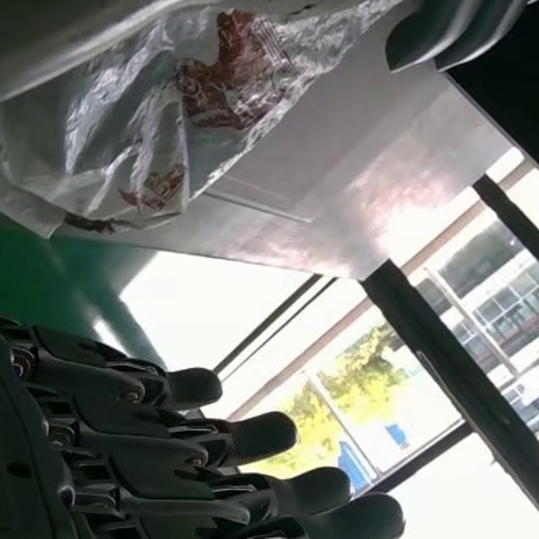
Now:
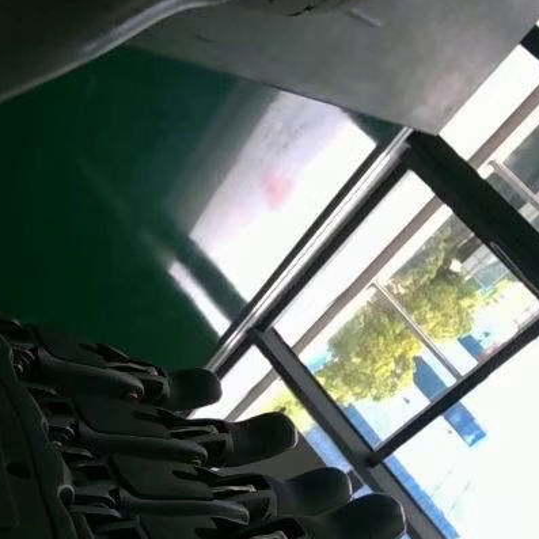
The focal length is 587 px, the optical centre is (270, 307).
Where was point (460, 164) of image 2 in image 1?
[393, 271]
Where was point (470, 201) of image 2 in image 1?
[401, 309]
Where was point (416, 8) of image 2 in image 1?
[344, 196]
